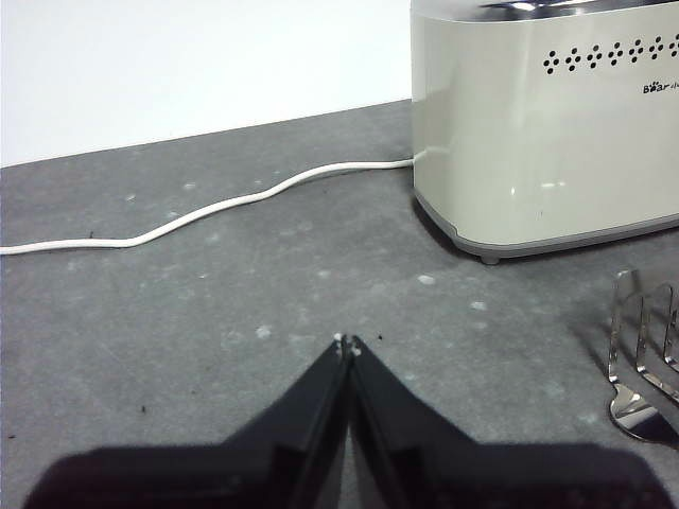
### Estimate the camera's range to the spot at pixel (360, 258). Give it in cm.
Its depth is about 39.3 cm.

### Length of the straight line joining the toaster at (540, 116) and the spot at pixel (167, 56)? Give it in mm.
Close to 562 mm.

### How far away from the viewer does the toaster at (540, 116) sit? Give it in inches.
Looks like 11.6 in.

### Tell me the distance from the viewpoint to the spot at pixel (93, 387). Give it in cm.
It's 30.0 cm away.

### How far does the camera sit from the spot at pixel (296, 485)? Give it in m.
Looks like 0.069 m.

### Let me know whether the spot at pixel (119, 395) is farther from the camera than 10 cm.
yes

